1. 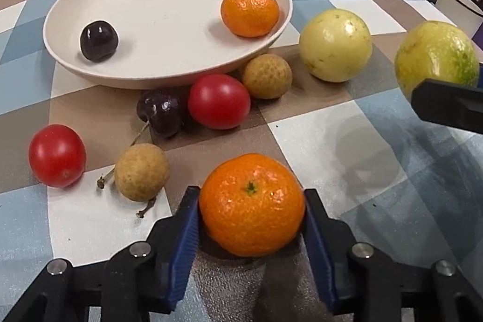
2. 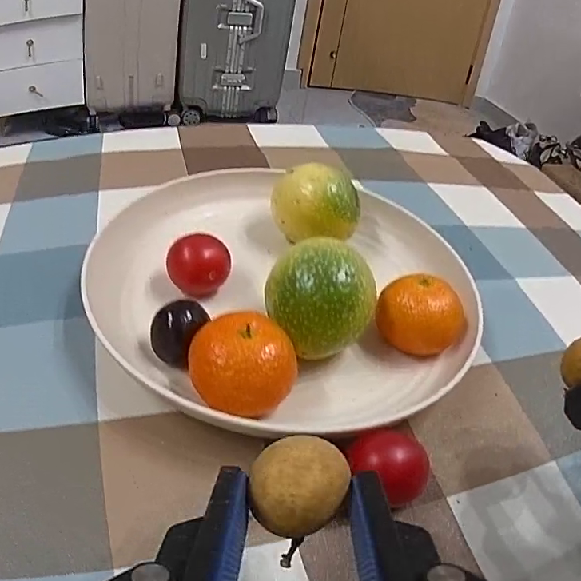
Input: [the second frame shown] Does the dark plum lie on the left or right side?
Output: left
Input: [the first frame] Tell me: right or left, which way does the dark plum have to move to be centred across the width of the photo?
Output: right
